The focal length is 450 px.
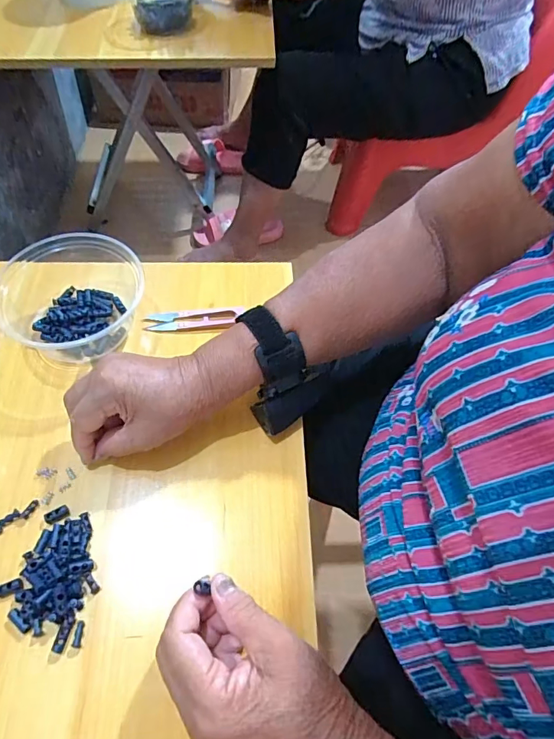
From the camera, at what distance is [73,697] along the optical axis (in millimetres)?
276

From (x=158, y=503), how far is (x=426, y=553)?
7.82 inches

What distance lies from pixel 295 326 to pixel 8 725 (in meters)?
0.336

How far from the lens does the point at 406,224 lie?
13.21 inches

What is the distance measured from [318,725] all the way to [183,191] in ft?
4.247

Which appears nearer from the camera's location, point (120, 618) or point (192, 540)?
point (120, 618)

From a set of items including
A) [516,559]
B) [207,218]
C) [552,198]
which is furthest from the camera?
[207,218]

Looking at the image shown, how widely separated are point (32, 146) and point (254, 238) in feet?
2.024

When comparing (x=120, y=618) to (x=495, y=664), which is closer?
(x=495, y=664)

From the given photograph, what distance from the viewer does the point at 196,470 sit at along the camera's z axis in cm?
36.7

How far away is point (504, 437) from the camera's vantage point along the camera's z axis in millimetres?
211

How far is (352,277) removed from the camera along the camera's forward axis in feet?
1.105

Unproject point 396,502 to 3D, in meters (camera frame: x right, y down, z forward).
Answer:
(0.076, 0.089, 0.305)

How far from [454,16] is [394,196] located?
0.395 m

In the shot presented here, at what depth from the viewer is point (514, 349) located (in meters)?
0.214

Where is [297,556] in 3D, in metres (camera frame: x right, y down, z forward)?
(0.013, 0.144, 0.340)

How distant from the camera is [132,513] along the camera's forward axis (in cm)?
34.2

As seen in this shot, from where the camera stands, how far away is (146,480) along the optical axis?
35.8 centimetres

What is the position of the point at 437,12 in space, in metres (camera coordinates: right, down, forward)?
(0.277, -0.635, 0.880)

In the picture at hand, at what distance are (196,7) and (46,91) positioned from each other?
1.826ft

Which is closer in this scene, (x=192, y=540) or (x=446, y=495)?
(x=446, y=495)

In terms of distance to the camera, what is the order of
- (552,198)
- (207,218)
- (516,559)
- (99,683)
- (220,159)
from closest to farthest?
(516,559) → (552,198) → (99,683) → (207,218) → (220,159)

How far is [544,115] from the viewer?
241mm
